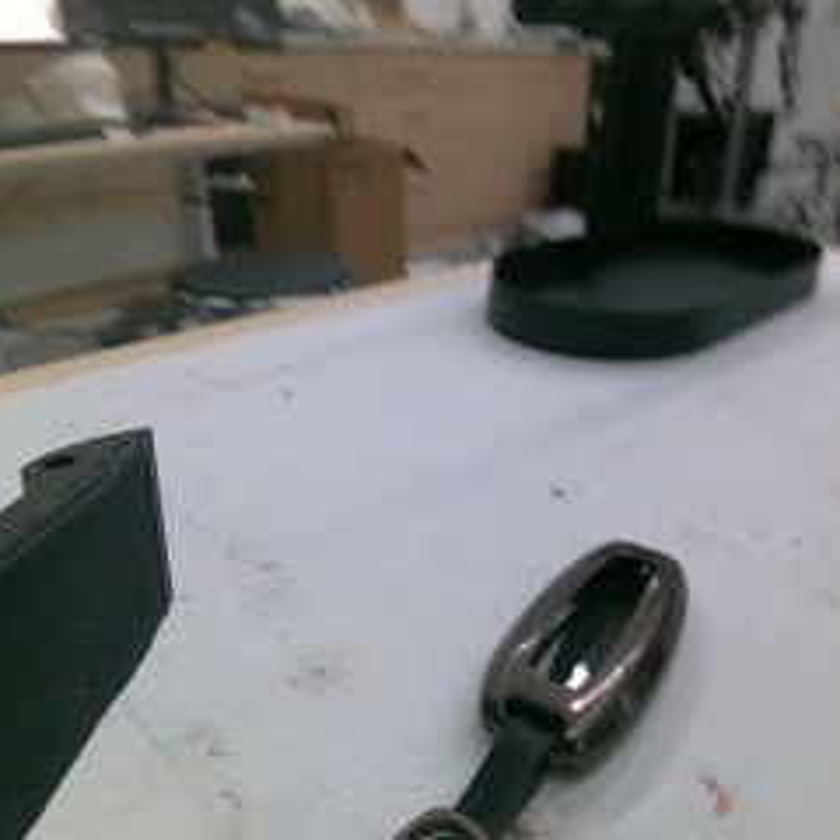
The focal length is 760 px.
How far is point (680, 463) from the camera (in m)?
0.324
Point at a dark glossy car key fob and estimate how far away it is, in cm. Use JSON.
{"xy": [582, 656], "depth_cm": 19.5}
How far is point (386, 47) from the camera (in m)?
2.680
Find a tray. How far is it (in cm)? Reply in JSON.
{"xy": [572, 320], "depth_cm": 42.3}
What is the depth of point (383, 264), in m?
2.473
